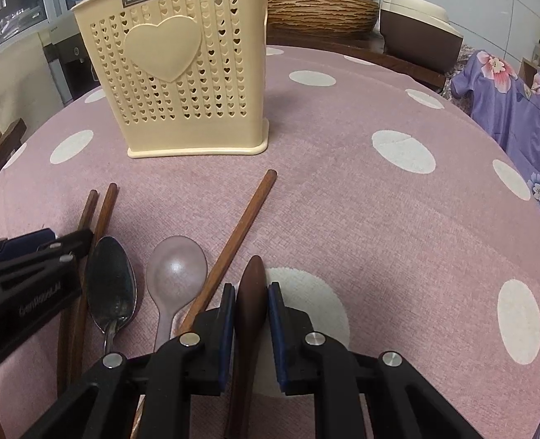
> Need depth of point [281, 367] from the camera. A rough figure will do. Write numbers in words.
Seven centimetres.
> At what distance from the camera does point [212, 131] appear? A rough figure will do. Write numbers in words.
Nineteen centimetres.
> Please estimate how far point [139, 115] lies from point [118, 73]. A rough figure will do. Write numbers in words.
Four centimetres.
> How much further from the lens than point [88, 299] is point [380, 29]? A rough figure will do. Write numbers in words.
Thirty-seven centimetres.
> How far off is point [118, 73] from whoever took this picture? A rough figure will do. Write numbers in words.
Fourteen centimetres.
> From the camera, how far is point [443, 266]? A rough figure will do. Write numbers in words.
Fourteen centimetres.
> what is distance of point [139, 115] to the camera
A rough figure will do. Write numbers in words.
Eighteen centimetres.
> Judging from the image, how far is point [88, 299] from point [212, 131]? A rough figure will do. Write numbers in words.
Fifteen centimetres.
